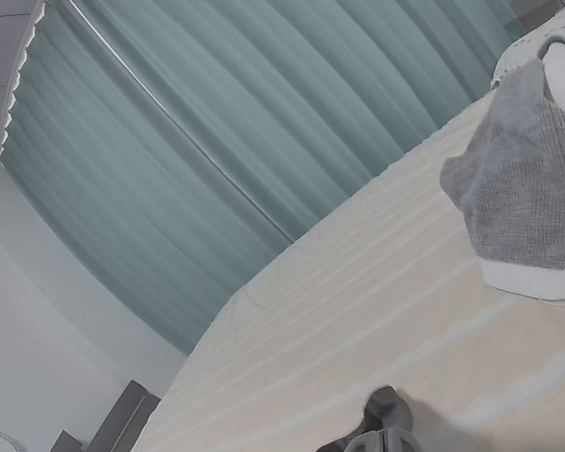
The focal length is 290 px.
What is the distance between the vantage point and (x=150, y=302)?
2.335 m

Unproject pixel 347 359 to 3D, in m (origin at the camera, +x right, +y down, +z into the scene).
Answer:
(0.066, 0.145, 0.290)

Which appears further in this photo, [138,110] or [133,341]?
[133,341]

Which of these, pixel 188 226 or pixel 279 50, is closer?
pixel 279 50

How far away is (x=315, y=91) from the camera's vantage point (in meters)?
1.393

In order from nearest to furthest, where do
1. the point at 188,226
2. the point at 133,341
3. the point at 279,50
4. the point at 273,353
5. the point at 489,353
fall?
1. the point at 489,353
2. the point at 273,353
3. the point at 279,50
4. the point at 188,226
5. the point at 133,341

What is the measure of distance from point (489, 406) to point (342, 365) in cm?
18.2

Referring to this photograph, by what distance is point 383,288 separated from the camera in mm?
354

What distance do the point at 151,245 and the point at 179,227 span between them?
0.309 m

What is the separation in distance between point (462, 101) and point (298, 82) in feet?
2.582

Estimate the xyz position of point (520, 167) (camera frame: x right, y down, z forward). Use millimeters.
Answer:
(166, -51, 165)

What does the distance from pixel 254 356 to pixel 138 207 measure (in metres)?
1.736

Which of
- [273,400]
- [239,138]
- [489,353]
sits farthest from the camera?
[239,138]

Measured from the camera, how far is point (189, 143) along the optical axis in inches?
67.34

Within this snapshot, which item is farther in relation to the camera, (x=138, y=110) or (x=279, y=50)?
(x=138, y=110)

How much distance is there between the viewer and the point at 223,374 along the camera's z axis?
0.622 metres

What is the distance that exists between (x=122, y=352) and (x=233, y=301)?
151.3 centimetres

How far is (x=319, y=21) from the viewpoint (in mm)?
1267

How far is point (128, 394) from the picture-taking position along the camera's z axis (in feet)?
6.623

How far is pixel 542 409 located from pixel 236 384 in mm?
513

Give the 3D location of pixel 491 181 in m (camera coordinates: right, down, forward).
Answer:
(0.162, -0.043, 0.194)

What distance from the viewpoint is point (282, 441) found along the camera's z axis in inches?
10.40

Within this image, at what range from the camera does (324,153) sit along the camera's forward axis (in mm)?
1487
